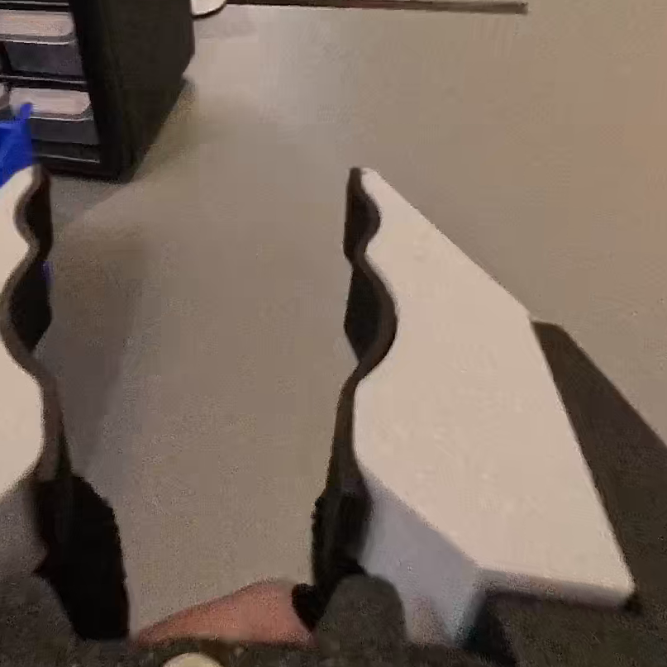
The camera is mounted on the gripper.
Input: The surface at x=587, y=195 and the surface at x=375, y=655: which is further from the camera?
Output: the surface at x=587, y=195
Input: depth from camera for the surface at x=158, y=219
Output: 0.372 m
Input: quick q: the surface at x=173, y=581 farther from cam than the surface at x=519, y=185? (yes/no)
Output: no
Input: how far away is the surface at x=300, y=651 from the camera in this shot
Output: 0.057 m
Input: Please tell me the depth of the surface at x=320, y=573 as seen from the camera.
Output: 0.255 m
